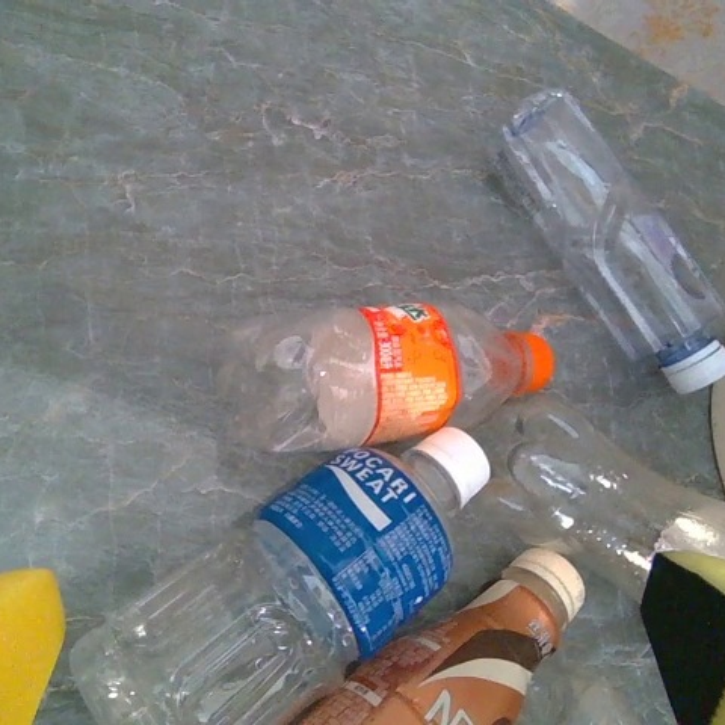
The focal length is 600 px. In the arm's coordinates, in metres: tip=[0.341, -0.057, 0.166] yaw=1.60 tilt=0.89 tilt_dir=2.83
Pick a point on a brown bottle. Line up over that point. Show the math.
Brown bottle: at (459, 672)
Spot straight below the gripper: (225, 590)
Error right in the picture ≈ 0.082 m
Error up in the picture ≈ -0.026 m
Picture right, in the arm's axes = (cos(yaw), sin(yaw)) = (cos(1.60), sin(1.60)) = (-0.029, 1.000)
Picture up, in the arm's axes = (-sin(yaw), cos(yaw)) = (-1.000, -0.029)
Move = error right * picture right + error up * picture up = 0.082 * (-0.029, 1.000) + (-0.026) * (-1.000, -0.029) = (0.024, 0.083) m
Target = tip + move = (0.341, -0.057) + (0.024, 0.083) = (0.365, 0.026) m
Length of the move = sqrt(0.024^2 + 0.083^2) = 0.086 m
Lined up before moving (within 0.02 m)? 0.086 >= 0.02, so no
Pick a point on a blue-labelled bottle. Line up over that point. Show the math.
Blue-labelled bottle: at (254, 630)
Spot straight below the gripper: (225, 590)
Error right in the picture ≈ 0.008 m
Error up in the picture ≈ -0.011 m
Picture right, in the arm's axes = (cos(yaw), sin(yaw)) = (cos(1.60), sin(1.60)) = (-0.029, 1.000)
Picture up, in the arm's axes = (-sin(yaw), cos(yaw)) = (-1.000, -0.029)
Move = error right * picture right + error up * picture up = 0.008 * (-0.029, 1.000) + (-0.011) * (-1.000, -0.029) = (0.011, 0.008) m
Target = tip + move = (0.341, -0.057) + (0.011, 0.008) = (0.352, -0.049) m
Length of the move = sqrt(0.011^2 + 0.008^2) = 0.014 m
Lined up before moving (within 0.02 m)? 0.014 < 0.02, so yes
